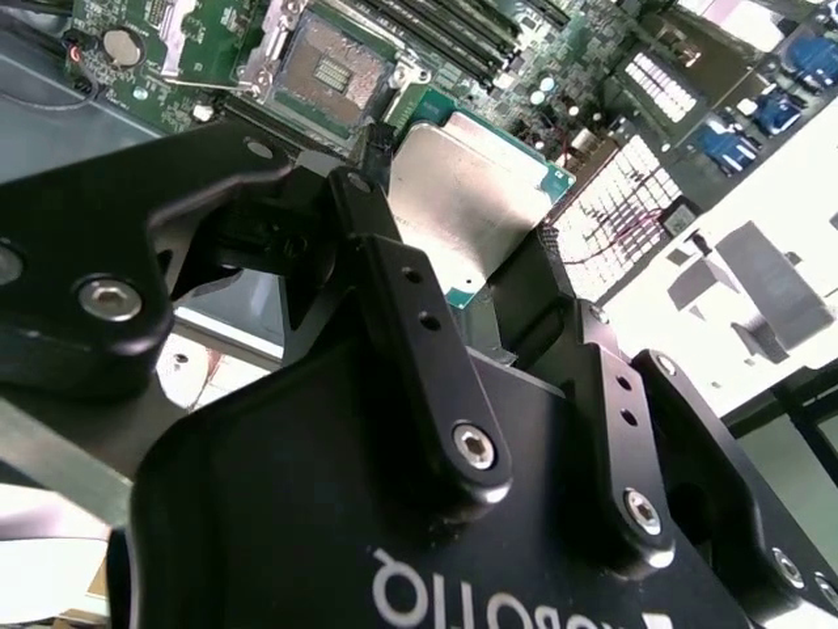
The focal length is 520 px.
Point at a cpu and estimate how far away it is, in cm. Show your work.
Pixel: (472, 197)
Edges: (404, 142), (518, 244)
Size in pixels = √((518 − 404)² + (244 − 142)²) = 153 px
Physical size ≈ 4.7 cm
Distance = focal length × physical size / size in pixels = 520 × 4.7 / 153 = 16.0 cm
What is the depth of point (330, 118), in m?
0.334
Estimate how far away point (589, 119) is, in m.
0.329
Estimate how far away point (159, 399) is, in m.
0.069
